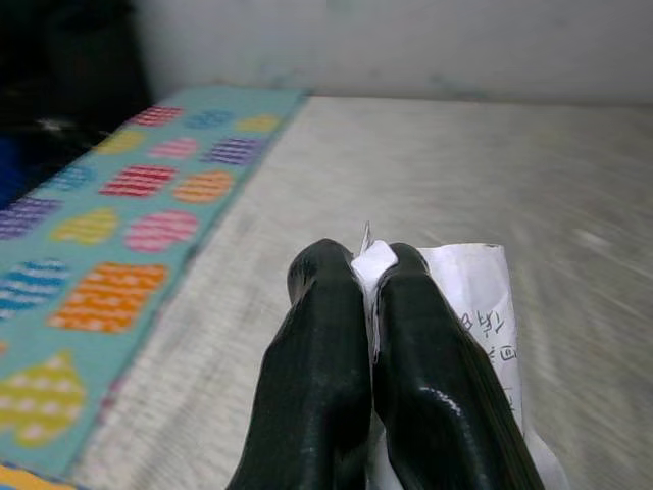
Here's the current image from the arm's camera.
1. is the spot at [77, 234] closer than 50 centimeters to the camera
No
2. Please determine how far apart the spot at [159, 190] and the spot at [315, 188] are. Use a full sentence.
Going straight from the spot at [159, 190] to the spot at [315, 188] covers 33.8 centimeters.
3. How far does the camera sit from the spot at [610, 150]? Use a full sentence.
The spot at [610, 150] sits 95.7 centimeters from the camera.
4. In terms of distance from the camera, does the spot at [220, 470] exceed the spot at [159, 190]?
No
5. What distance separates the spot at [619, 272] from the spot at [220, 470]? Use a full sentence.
Going straight from the spot at [619, 272] to the spot at [220, 470] covers 63.4 centimeters.
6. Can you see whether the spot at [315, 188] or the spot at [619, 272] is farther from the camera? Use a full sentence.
Of the spot at [315, 188] and the spot at [619, 272], the camera is farther from the spot at [315, 188].
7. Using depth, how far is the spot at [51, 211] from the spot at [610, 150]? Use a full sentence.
The distance separating the spot at [51, 211] and the spot at [610, 150] is roughly 123.7 centimeters.
